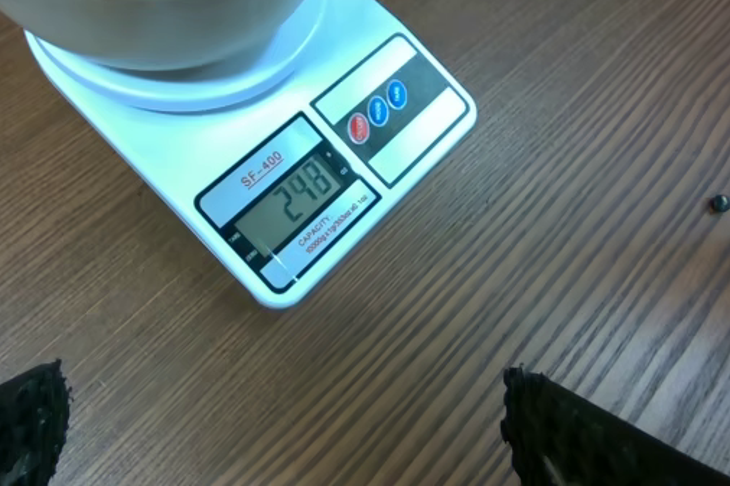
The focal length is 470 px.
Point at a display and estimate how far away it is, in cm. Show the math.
Location: (297, 196)
Edge pixels: (248, 242), (329, 168)
Apparent size = √((329 - 248)² + (242 - 168)²) = 110 px
Physical size ≈ 5.1 cm
Depth = focal length × physical size / apparent size = 470 × 5.1 / 110 = 21.8 cm
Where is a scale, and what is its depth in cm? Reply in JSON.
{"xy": [432, 126], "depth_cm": 23.3}
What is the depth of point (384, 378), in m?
0.211
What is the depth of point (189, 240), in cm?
21.8
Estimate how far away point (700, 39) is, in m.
0.300
